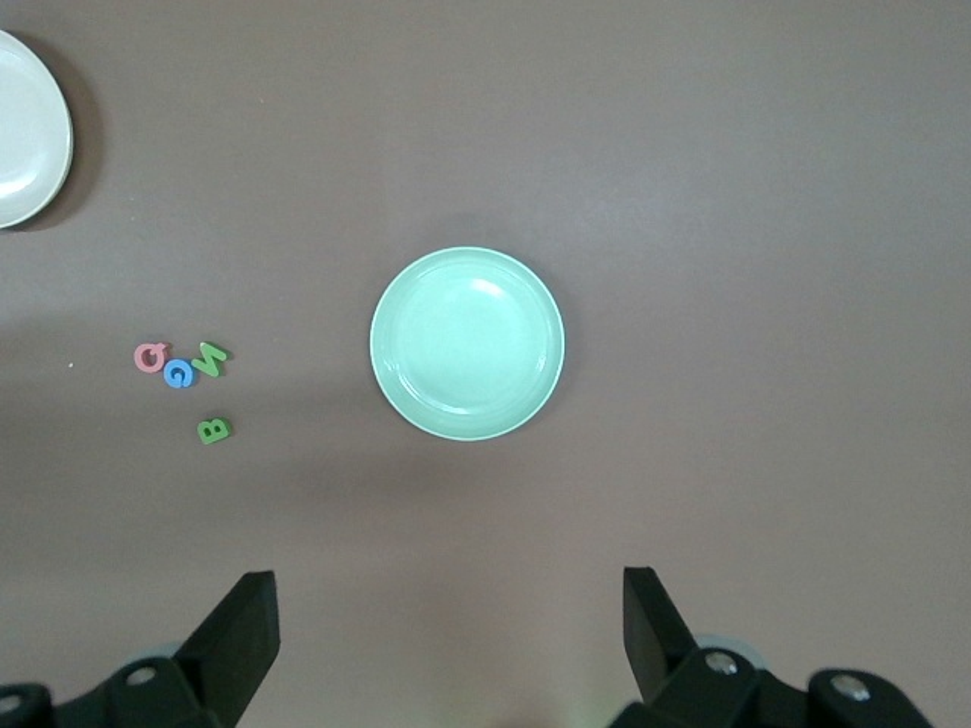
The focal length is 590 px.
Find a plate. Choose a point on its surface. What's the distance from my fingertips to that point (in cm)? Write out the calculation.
Where the fingertips would meet: pixel (450, 580), depth ~ 16.4 cm
Plate: pixel (466, 326), depth ~ 61.7 cm
Ahead = object depth - fingertip depth = 61.7 - 16.4 = 45.3 cm
Right of the fingertips ~ -1.3 cm
Down from the fingertips ~ -10.1 cm
Straight-line distance = sqrt(ahead**2 + right**2 + down**2) = sqrt(45.3**2 + (-1.3)**2 + (-10.1)**2) = 46.4 cm
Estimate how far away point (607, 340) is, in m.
0.618
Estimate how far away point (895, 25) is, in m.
0.569
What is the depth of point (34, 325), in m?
0.633
